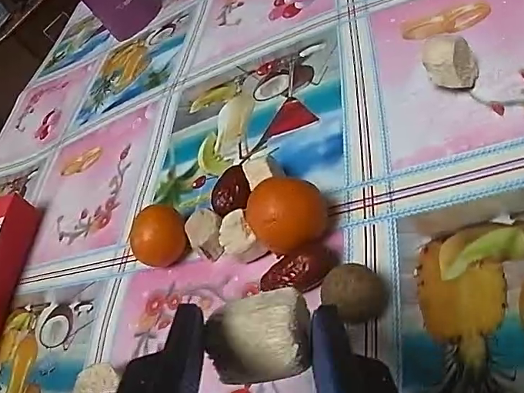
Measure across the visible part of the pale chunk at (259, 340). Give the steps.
Physical size ≈ 2.4 cm
Edge pixels: (252, 295), (266, 381)
Size in the image = √((266 - 252)² + (381 - 295)²) = 87 px
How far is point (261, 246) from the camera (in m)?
0.20
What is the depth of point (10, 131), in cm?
48.8
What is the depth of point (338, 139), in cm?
22.1
